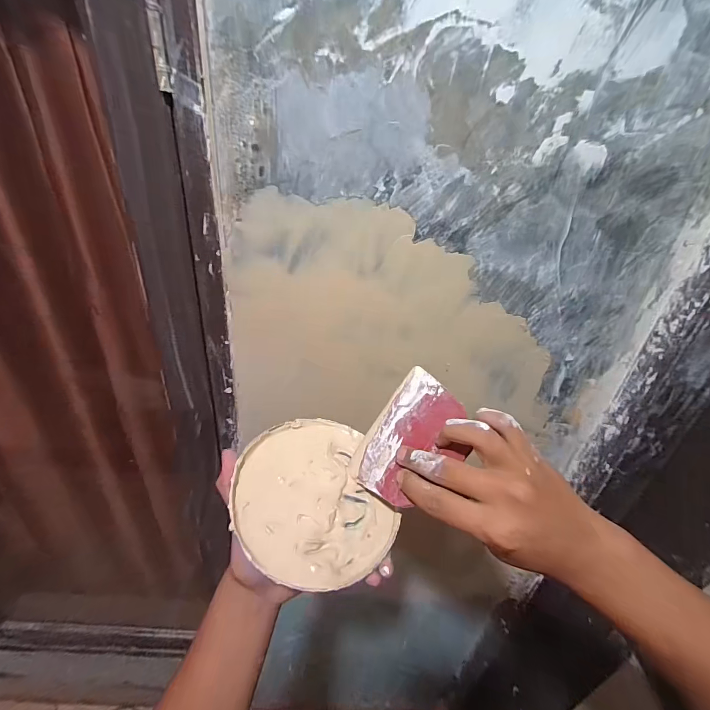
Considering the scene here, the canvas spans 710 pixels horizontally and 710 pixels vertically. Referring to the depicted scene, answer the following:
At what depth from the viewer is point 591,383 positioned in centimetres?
51.3

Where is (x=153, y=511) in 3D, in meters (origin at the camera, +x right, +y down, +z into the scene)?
(-0.638, 0.497, 1.094)

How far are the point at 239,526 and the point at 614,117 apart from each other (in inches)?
20.69

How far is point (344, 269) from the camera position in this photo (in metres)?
0.439

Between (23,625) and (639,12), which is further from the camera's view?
(23,625)

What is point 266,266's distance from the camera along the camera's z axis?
435mm

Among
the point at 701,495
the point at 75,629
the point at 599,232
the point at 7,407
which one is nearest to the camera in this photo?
the point at 599,232

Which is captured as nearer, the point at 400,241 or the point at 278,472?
the point at 278,472

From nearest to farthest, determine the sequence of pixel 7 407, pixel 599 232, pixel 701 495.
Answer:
pixel 599 232 → pixel 701 495 → pixel 7 407

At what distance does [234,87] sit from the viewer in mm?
348

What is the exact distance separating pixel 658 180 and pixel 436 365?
1.064ft

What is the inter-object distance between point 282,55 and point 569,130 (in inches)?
11.87

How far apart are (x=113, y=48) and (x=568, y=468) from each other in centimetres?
82.4

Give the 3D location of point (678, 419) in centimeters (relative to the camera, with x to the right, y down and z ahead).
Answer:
(44.9, 8.9, 47.9)

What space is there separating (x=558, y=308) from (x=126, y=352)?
3.033 ft

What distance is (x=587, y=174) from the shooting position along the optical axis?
381mm

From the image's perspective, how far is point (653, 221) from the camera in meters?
0.400

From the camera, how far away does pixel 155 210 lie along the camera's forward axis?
41.8 cm

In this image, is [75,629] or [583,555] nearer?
[583,555]

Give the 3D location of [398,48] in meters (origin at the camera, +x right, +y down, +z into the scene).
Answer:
(0.042, -0.295, 0.332)

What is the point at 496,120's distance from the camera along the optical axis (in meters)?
0.359

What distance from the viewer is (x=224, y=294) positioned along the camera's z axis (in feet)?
1.501

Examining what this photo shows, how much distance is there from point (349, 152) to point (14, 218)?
2.069ft
